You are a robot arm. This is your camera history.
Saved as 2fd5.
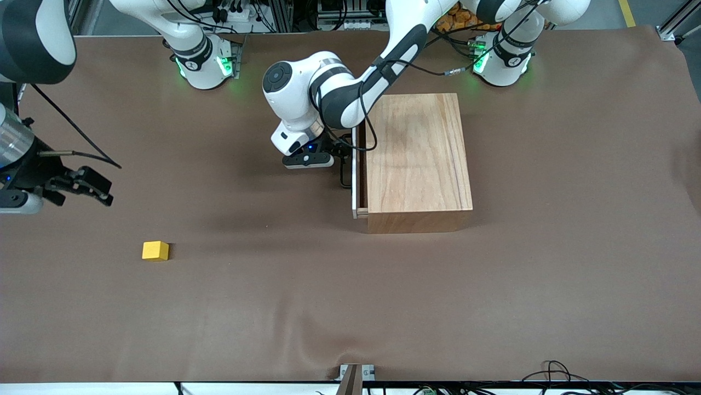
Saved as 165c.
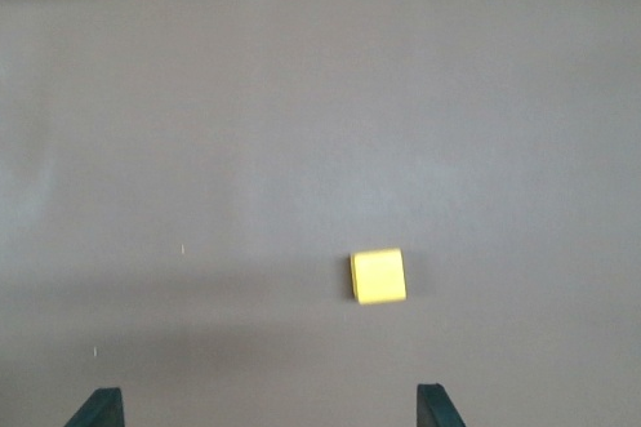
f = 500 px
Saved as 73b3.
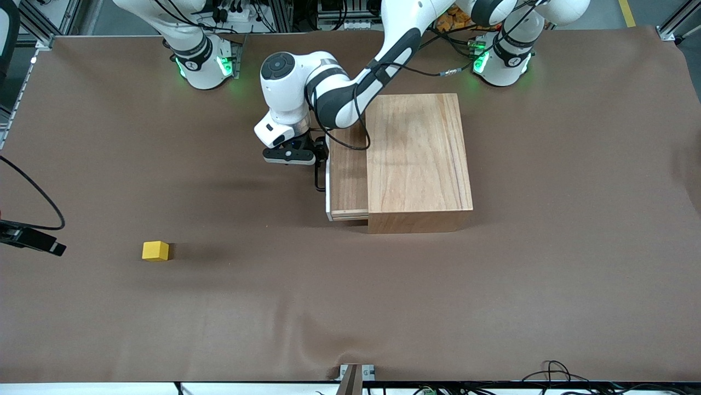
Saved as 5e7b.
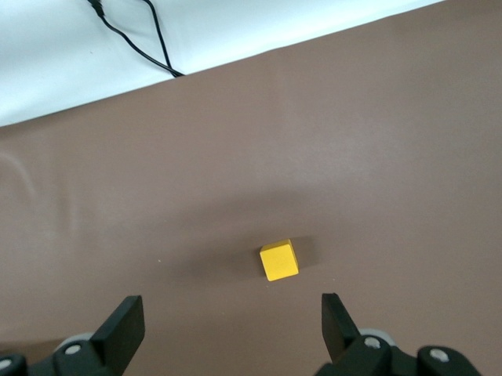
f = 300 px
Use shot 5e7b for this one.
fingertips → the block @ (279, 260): 12.7 inches.
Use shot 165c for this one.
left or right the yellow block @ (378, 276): Right.
